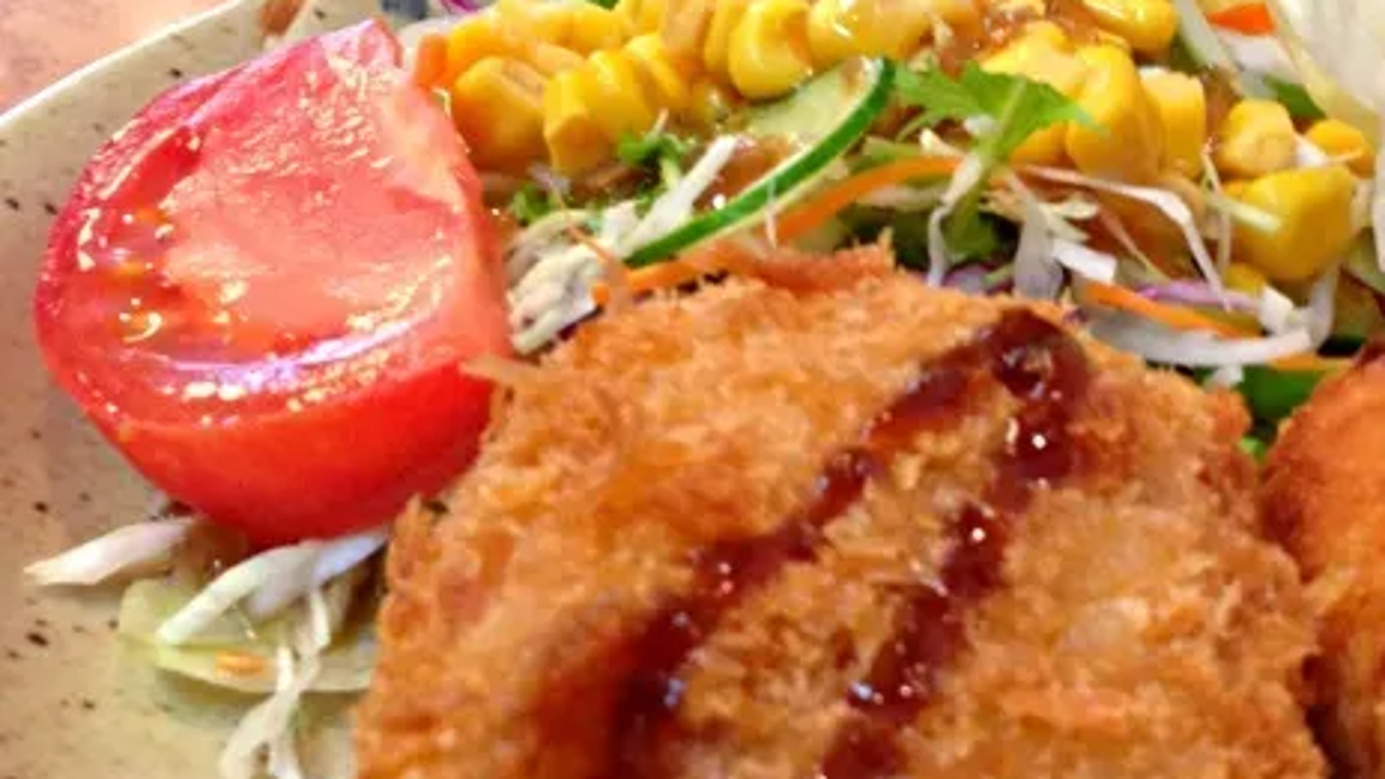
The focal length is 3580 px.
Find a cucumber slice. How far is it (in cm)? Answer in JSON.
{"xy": [816, 150], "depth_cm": 33.7}
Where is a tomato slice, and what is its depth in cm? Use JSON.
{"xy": [282, 293], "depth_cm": 31.8}
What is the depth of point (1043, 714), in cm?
26.6
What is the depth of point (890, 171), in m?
0.338
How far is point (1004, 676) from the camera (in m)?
0.269
